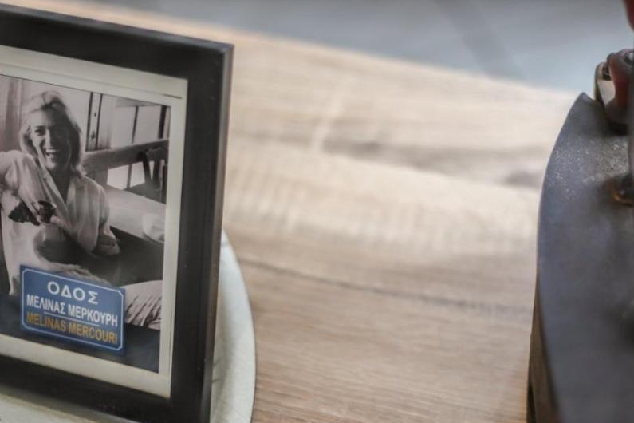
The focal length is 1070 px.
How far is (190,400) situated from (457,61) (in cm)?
119

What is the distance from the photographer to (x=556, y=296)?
1.65 ft

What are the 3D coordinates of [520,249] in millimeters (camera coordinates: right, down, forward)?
(145, 27, 755)

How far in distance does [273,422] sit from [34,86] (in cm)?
24

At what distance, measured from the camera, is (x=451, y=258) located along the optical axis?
0.75 m

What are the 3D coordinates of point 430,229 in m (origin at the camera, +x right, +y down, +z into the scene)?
(0.08, 0.01, 0.78)

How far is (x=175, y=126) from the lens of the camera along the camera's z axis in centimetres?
55

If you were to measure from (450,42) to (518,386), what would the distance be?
3.72 feet

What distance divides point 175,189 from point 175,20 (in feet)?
1.51

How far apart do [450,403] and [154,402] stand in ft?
0.60

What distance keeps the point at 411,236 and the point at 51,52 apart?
1.01 ft

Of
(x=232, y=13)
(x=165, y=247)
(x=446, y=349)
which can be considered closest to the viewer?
(x=165, y=247)

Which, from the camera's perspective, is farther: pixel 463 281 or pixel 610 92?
pixel 463 281

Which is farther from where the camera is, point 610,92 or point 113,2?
point 113,2

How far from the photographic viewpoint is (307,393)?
0.66 metres

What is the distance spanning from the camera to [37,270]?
606 millimetres

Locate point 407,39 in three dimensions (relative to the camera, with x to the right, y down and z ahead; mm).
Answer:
(146, -276, 1722)

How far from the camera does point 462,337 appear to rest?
0.70 meters

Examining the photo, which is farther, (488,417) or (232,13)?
(232,13)

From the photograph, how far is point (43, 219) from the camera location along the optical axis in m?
0.60

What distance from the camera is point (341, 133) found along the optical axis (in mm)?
863

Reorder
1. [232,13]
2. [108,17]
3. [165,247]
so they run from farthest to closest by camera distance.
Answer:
[232,13]
[108,17]
[165,247]

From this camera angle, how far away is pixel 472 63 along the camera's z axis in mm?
1684
